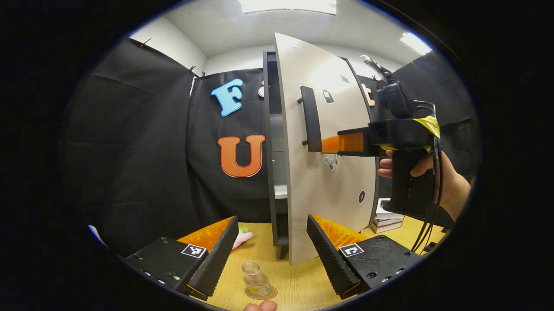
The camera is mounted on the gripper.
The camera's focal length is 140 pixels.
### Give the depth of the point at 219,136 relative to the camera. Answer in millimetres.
around 856 mm

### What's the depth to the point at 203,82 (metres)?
around 0.889 m

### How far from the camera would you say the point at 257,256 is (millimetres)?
around 437 mm

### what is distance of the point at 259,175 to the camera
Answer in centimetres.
around 82.1 cm

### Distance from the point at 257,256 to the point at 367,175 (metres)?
around 0.552 m

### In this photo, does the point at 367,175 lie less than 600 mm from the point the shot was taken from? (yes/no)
yes

